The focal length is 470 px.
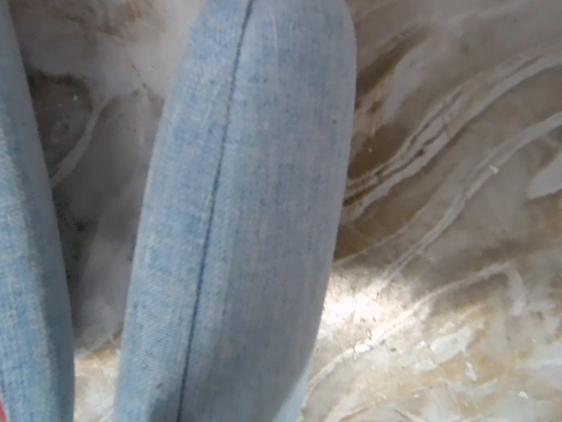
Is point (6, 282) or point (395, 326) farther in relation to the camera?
point (395, 326)

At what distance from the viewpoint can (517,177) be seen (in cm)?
13.7

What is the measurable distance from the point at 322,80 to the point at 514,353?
11.1cm

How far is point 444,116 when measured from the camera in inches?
5.29

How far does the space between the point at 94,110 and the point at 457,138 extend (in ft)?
0.35

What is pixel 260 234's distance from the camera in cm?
8.7

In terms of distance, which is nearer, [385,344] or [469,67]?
[469,67]

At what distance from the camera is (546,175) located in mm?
136

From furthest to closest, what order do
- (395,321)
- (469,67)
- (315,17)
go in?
(395,321) > (469,67) > (315,17)

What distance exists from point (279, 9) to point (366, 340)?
0.342 feet

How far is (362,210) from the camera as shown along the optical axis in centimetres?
14.3

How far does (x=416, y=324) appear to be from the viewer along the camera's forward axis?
0.15 metres

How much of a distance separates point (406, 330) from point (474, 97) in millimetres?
69

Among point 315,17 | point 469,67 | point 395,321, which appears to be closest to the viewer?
point 315,17

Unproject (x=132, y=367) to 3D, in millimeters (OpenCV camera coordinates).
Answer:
(-29, 28, 94)

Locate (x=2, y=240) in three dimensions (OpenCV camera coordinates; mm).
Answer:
(-58, 6, 100)

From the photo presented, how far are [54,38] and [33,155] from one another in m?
0.05

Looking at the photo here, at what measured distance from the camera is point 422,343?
0.501 feet

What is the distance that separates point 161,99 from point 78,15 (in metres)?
0.03

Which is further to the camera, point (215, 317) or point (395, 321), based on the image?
point (395, 321)

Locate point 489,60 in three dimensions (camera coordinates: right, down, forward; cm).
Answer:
(5.7, -3.9, 13.0)

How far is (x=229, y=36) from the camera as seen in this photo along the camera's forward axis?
82 mm

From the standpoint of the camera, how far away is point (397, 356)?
0.507 ft
